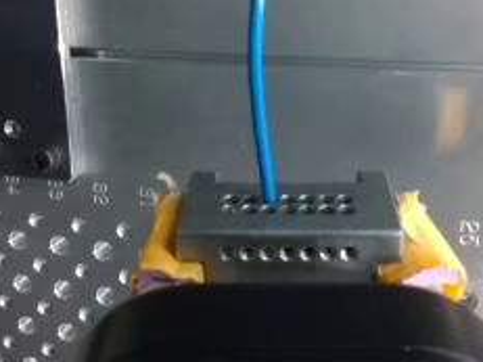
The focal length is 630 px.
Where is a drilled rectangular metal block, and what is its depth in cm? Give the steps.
Pixel: (318, 237)
Edge pixels: (178, 227), (398, 227)
Apparent size = 398 - 178 = 220 px
Physical size: about 3.9 cm
Depth = focal length * physical size / apparent size = 630 * 3.9 / 220 = 11.2 cm
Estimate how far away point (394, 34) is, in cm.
20.3
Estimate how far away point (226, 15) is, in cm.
21.7
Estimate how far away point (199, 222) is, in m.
0.113
